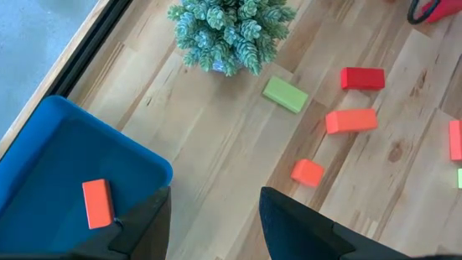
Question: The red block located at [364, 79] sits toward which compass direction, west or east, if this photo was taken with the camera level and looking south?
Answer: West.

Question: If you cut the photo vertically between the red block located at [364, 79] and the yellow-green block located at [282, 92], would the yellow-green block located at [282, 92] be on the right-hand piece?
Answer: No.

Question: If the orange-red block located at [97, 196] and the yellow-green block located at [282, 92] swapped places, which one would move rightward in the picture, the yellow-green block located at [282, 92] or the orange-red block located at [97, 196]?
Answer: The orange-red block.

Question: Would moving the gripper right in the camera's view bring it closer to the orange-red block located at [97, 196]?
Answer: No.

